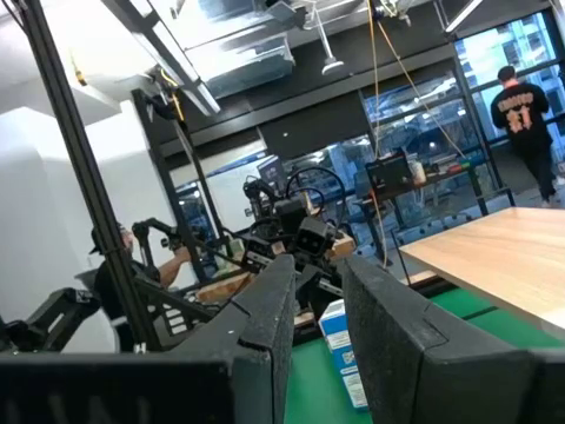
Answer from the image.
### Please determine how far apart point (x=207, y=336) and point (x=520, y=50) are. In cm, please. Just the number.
491.6

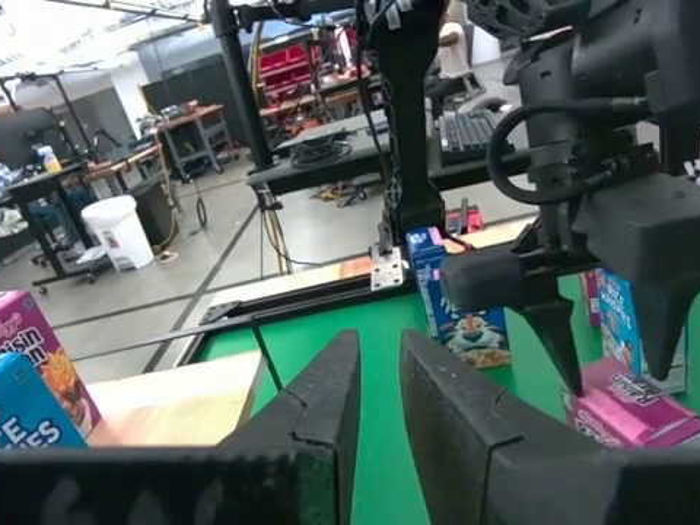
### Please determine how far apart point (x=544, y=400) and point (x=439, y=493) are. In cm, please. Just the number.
43.3

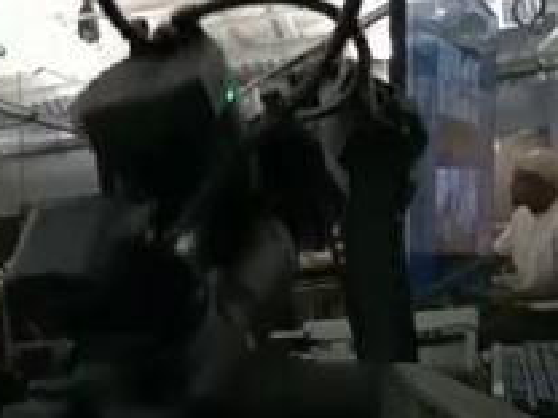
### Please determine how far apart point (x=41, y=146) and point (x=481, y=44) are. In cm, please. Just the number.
456.5

